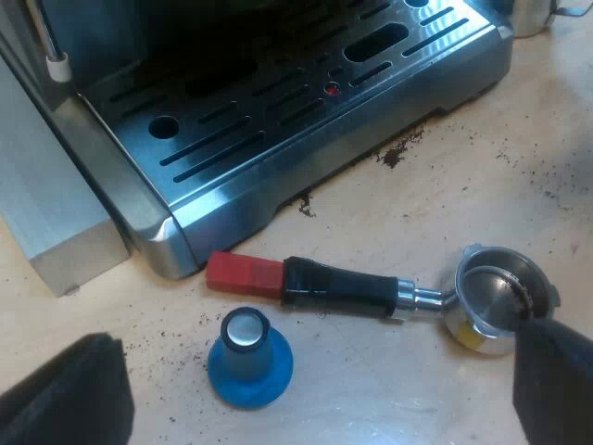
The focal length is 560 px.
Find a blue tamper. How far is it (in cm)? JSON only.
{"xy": [250, 359], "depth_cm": 29.0}
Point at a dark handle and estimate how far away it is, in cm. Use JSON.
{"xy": [313, 285], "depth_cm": 34.0}
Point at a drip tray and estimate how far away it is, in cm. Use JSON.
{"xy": [229, 133], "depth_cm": 36.1}
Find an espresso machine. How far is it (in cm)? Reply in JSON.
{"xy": [198, 113], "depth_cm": 36.8}
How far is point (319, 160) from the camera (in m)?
0.373
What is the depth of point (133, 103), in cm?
36.9
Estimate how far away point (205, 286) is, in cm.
36.9
